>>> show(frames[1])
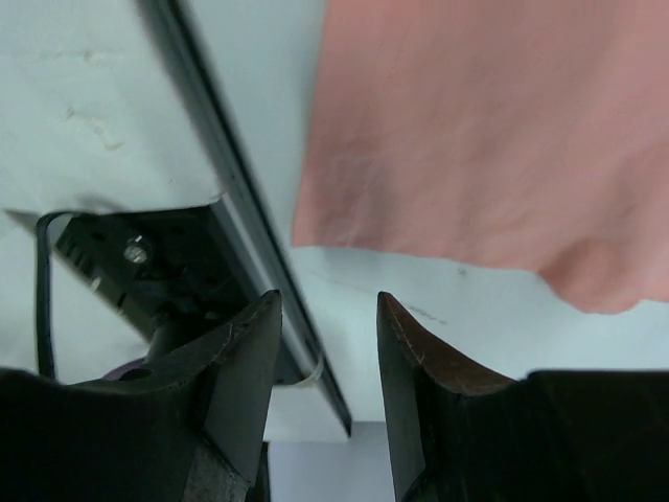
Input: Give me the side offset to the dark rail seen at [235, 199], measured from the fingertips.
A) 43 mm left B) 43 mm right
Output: A
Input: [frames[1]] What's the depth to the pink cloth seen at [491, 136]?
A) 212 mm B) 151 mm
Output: B
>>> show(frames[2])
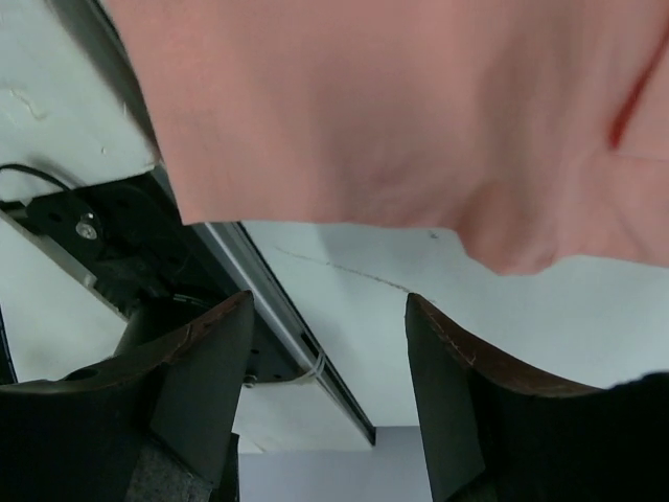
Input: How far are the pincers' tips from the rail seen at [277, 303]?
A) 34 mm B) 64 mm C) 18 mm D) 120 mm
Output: D
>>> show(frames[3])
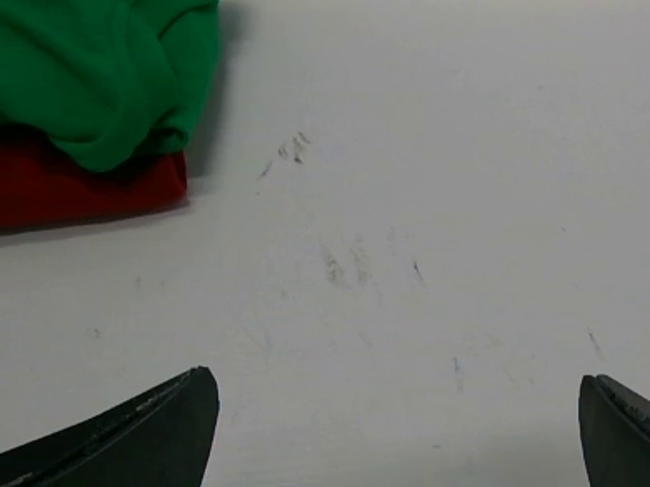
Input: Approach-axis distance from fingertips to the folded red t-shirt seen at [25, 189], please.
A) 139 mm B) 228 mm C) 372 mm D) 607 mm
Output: A
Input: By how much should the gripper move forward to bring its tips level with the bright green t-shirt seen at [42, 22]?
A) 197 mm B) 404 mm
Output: A
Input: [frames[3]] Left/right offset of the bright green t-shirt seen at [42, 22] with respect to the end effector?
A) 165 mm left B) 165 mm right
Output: A
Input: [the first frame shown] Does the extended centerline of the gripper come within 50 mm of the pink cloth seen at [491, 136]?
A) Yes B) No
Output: B
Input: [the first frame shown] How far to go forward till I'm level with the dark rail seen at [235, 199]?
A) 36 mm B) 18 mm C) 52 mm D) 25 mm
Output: C
